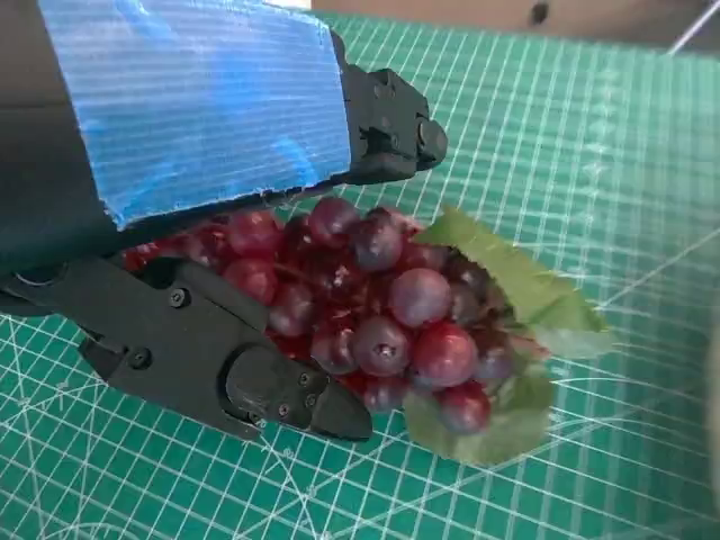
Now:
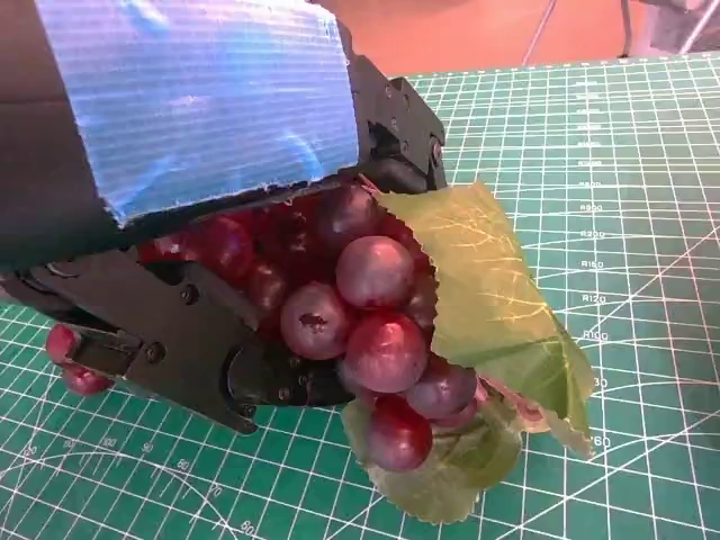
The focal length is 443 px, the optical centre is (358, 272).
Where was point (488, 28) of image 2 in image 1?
out of view
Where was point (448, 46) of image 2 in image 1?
out of view
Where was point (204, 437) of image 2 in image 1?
hidden
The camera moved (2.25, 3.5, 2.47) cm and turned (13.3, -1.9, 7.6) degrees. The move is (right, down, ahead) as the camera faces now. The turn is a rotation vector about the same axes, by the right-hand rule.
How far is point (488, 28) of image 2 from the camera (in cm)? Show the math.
In image 1: out of view, so can't triangulate
Depth by eye ≈ 196.8 cm
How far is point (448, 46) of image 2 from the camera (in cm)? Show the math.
In image 1: out of view, so can't triangulate
Depth by eye ≈ 202.2 cm
